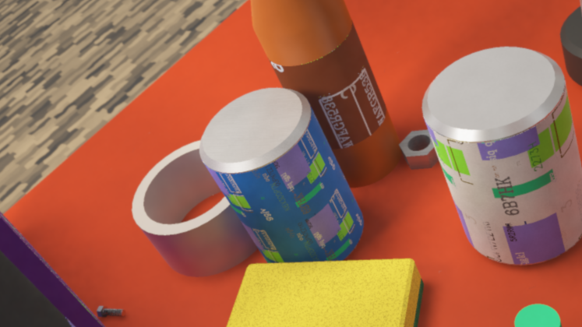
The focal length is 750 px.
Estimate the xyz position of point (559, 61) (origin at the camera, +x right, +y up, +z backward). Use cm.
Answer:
(19.8, 7.6, -55.9)

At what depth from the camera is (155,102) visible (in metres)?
0.74

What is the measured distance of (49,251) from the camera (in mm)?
630

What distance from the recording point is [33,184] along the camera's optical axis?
6.664 ft

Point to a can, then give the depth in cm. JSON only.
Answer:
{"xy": [282, 177], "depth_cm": 43.9}

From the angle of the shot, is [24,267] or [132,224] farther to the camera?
[132,224]

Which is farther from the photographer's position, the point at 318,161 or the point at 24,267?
the point at 318,161

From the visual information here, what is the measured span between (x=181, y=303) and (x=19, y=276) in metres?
0.24

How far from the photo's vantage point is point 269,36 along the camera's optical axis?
0.47 meters

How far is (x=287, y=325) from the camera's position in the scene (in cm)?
44.7

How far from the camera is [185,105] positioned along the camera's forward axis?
713mm

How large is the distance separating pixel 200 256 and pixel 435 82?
0.21 meters

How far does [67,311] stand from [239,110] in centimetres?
16.1

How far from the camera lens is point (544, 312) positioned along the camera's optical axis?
0.38m

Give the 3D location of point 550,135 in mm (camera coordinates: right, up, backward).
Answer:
(131, 14, -382)

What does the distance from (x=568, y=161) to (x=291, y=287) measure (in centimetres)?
17.9

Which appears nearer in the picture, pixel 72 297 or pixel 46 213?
pixel 72 297

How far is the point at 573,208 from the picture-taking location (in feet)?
1.38
